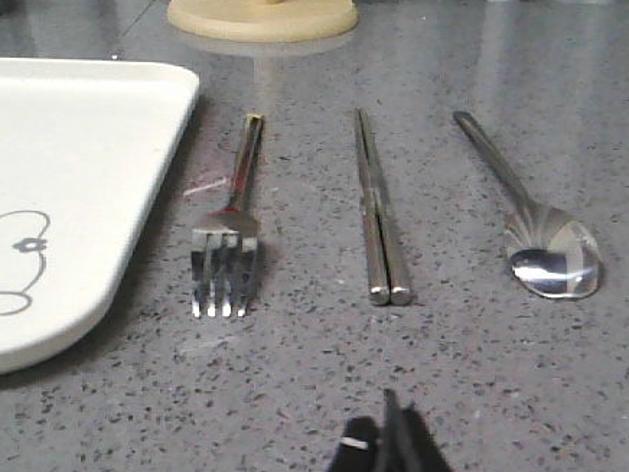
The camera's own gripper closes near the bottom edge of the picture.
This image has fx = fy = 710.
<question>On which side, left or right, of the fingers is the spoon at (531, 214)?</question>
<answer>I'd say right.</answer>
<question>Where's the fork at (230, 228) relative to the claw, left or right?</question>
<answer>Should be left.</answer>
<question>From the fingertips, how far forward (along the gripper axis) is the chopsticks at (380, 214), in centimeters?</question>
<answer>18.8 centimeters forward.</answer>
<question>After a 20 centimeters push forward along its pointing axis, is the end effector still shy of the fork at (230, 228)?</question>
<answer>No.</answer>
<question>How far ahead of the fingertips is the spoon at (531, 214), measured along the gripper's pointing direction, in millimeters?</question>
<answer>Looks like 184 millimeters.</answer>
